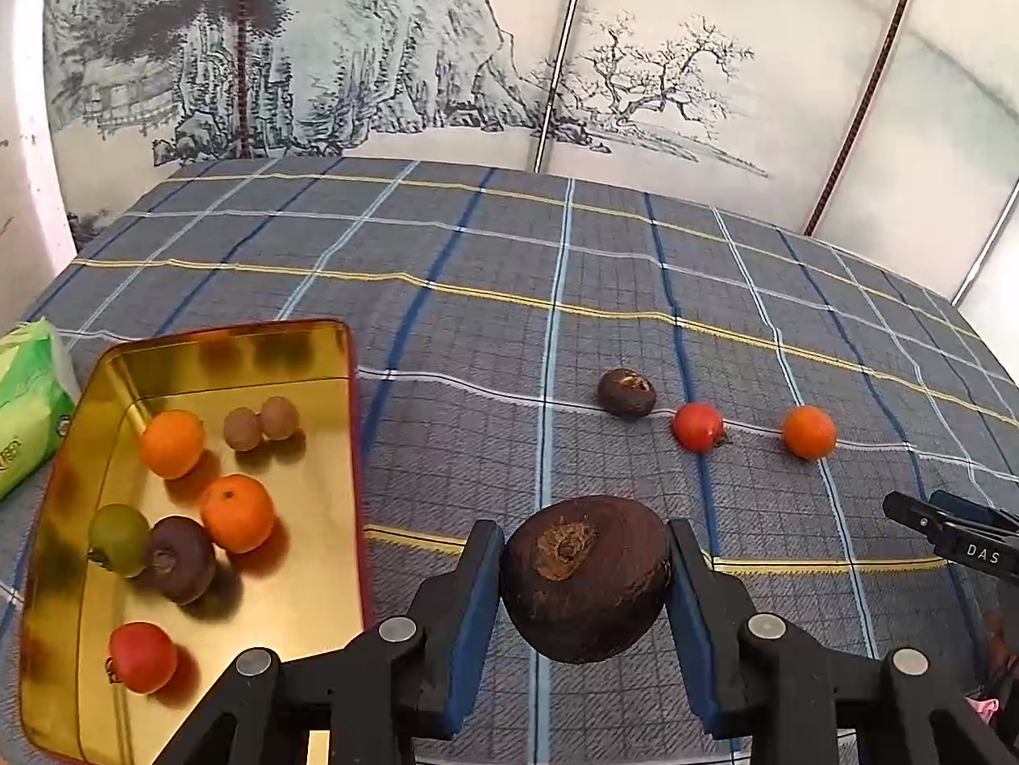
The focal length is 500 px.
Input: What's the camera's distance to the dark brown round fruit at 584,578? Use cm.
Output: The camera sees the dark brown round fruit at 584,578 at a depth of 9.7cm.
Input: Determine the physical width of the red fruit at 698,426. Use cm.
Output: The real-world width of the red fruit at 698,426 is close to 3.4cm.
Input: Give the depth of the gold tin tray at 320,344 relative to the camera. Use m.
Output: From where the picture was taken, the gold tin tray at 320,344 is about 0.261m away.
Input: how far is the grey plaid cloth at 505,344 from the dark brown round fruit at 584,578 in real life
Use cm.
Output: The 3D distance between the dark brown round fruit at 584,578 and the grey plaid cloth at 505,344 comes to 26.9cm.
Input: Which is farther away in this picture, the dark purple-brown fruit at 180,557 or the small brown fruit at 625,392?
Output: Ranking the dark purple-brown fruit at 180,557 and the small brown fruit at 625,392 by depth, the farther comes out as the small brown fruit.
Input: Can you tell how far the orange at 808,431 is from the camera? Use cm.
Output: Seen from the camera, the orange at 808,431 lies at a depth of 31.5cm.
